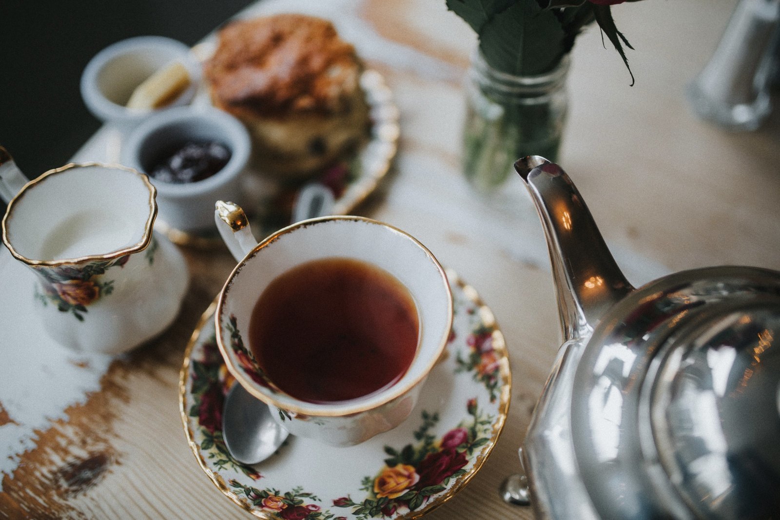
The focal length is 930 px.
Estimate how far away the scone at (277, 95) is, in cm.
53.5
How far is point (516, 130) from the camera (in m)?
0.490
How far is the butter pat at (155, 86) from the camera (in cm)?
55.3
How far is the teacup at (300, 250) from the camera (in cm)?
41.9
